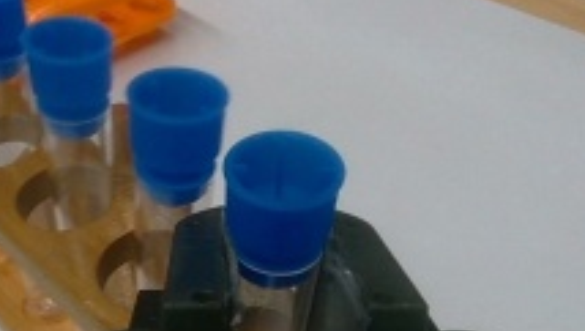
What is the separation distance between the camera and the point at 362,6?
0.40m

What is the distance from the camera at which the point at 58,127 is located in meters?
0.11

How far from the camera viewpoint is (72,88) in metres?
0.10

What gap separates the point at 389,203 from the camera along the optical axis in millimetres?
261

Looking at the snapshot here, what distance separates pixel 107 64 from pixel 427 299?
158mm

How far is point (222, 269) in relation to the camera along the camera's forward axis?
78 millimetres

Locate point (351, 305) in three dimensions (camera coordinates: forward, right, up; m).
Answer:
(0.076, 0.007, -0.018)

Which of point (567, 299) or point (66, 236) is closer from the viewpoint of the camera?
point (66, 236)

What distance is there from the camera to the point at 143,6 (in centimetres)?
33.6

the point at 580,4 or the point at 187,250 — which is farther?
the point at 580,4

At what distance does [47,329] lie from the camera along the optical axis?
181 millimetres

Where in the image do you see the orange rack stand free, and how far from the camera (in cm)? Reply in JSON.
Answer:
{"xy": [127, 25], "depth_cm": 32.4}

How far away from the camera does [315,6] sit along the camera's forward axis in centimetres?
39.2

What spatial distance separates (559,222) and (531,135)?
0.190 feet

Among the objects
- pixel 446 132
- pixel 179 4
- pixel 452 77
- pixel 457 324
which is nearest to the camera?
pixel 457 324

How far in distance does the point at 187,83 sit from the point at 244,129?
21.1 centimetres

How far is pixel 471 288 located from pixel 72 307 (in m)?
0.16

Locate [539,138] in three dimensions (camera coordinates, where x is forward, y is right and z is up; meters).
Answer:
(0.302, 0.115, 0.012)
